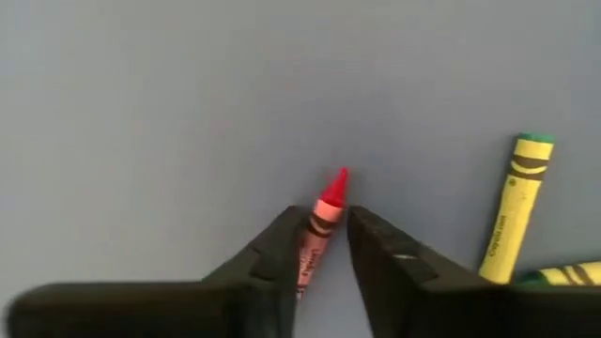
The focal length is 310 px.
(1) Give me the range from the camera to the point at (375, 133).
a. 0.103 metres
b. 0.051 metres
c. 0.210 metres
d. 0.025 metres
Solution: a
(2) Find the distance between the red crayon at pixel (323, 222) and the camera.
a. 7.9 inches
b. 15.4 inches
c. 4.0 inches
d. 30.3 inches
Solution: c
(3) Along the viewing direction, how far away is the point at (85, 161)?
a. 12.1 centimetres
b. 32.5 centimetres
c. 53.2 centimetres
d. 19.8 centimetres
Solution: a
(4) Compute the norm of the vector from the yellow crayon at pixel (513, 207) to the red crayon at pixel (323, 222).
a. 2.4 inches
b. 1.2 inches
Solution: a
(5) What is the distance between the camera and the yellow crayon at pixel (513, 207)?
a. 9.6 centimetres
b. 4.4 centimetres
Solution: a
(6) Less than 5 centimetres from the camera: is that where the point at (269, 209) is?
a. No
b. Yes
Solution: a
